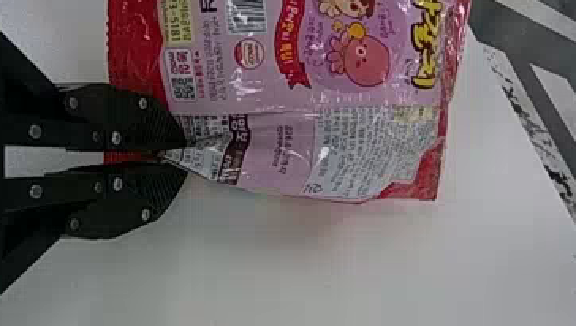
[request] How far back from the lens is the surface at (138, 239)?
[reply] 17.4 centimeters
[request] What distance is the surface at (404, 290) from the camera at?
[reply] 23.2 centimeters
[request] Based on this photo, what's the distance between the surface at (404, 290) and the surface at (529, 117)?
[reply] 260.5 centimeters
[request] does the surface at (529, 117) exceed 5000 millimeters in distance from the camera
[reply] no
